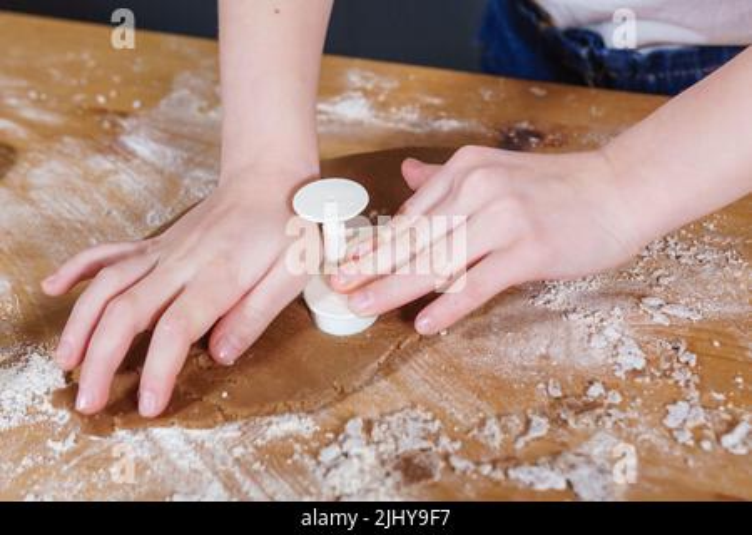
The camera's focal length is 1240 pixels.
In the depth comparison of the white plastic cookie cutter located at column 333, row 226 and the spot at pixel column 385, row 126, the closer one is the white plastic cookie cutter located at column 333, row 226.
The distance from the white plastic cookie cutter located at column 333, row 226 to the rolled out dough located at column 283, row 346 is 6.7cm.
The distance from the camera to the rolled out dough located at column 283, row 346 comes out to 63.7cm.
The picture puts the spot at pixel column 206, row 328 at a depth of 62.9cm.
